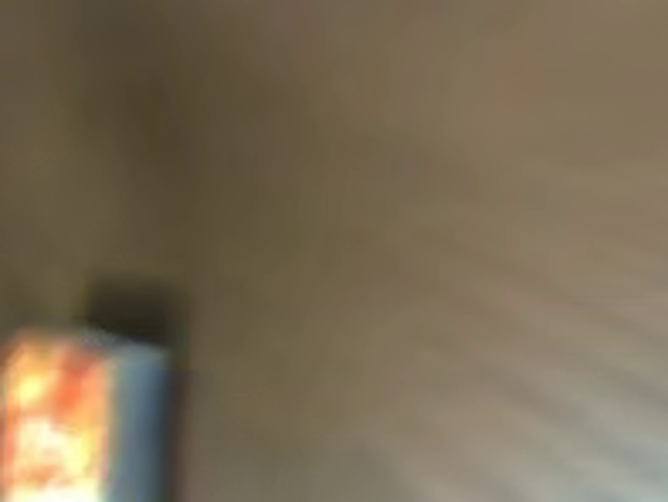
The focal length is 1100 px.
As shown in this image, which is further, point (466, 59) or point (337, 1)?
point (337, 1)

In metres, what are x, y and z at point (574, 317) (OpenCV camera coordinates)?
(0.063, 0.017, 0.281)

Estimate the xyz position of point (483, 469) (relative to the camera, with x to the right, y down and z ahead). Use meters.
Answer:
(0.041, 0.060, 0.298)

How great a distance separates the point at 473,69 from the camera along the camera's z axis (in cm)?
30.2

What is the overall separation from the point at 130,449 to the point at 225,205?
0.083 meters

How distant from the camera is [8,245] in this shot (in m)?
0.435

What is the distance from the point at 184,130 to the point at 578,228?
148mm

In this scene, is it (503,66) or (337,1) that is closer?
(503,66)

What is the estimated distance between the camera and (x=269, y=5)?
35.2 centimetres

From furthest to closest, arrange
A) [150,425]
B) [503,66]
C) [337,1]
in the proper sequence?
1. [150,425]
2. [337,1]
3. [503,66]

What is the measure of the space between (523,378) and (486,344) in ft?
0.048

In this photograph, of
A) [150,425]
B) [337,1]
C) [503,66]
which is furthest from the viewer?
[150,425]

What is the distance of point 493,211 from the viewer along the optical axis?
29.7cm

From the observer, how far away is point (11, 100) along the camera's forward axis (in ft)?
1.422

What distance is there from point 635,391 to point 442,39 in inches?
4.40

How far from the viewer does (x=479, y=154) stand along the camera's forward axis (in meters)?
0.301

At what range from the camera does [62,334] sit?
0.389 m

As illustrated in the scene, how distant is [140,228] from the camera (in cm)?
38.9

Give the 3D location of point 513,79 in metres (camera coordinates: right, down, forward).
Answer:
(0.049, -0.046, 0.294)

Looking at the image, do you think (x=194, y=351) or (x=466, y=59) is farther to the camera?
(x=194, y=351)

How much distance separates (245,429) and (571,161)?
0.140 meters

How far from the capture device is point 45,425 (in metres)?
0.372

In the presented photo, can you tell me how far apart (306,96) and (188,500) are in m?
0.138
